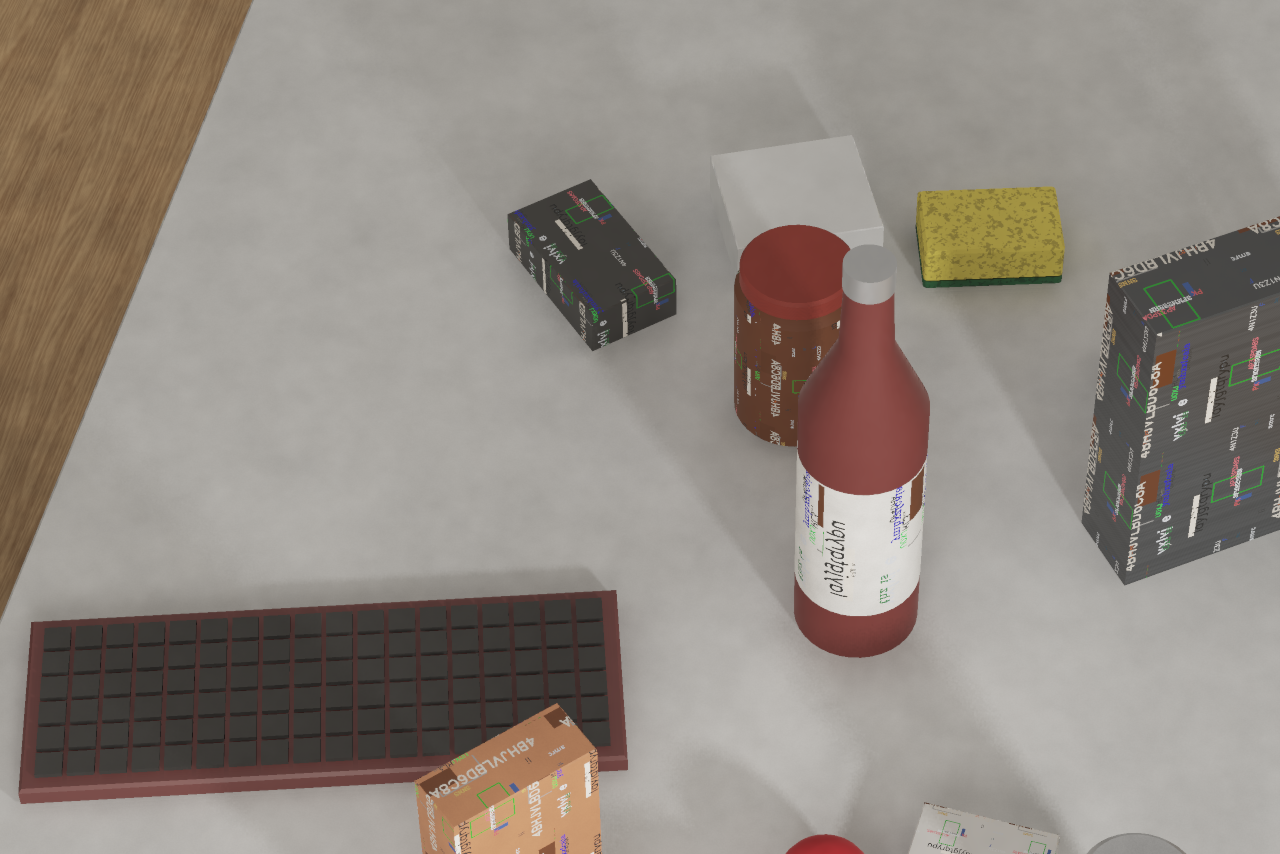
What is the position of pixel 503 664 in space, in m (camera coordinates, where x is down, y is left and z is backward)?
(0.143, 0.082, -2.150)

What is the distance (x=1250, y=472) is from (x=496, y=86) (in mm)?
643

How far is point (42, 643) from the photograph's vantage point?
7.125ft

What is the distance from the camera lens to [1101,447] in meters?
2.168

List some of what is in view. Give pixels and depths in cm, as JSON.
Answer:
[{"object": "jar", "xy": [783, 323], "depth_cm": 220.1}, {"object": "sponge", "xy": [989, 237], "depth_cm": 236.2}]

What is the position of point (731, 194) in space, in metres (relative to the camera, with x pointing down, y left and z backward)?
(-0.155, -0.061, -2.391)

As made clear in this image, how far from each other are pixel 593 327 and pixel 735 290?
140mm

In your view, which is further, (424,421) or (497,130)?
(497,130)

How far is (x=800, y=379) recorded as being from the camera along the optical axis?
2.232 metres

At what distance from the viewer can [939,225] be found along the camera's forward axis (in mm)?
2370

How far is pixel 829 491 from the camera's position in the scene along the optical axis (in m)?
2.066

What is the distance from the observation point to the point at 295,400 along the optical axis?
2322 millimetres

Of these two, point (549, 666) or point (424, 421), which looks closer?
point (549, 666)

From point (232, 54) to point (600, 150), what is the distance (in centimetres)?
28.3

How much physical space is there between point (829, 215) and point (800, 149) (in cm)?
6.6

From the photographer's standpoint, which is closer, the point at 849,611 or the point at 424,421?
the point at 849,611

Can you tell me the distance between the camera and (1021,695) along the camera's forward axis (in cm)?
214.9

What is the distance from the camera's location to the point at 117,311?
369.9cm
